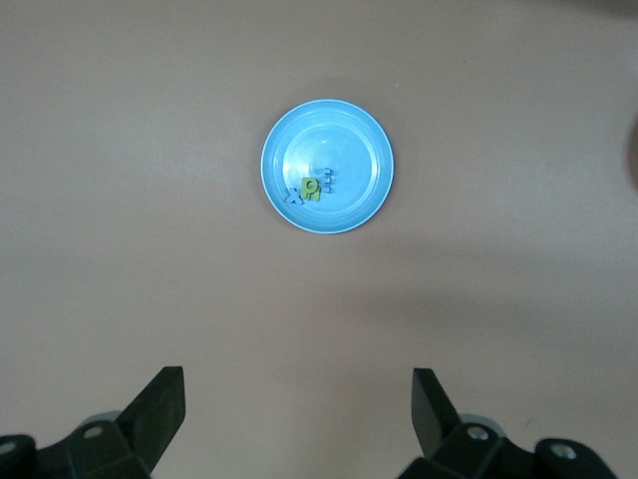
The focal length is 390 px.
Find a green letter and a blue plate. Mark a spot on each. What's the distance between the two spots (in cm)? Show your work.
Green letter: at (311, 189), depth ≈ 59.8 cm
Blue plate: at (349, 150), depth ≈ 59.3 cm
Offset across the image ≈ 8.3 cm
Depth offset = 59.8 - 59.3 = 0.5 cm
Straight-line distance = √(offset across the image² + depth offset²) = √(8.3² + 0.5²) = 8.3 cm
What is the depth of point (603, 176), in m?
0.604
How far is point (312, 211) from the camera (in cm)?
60.4
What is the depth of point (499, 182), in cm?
60.5
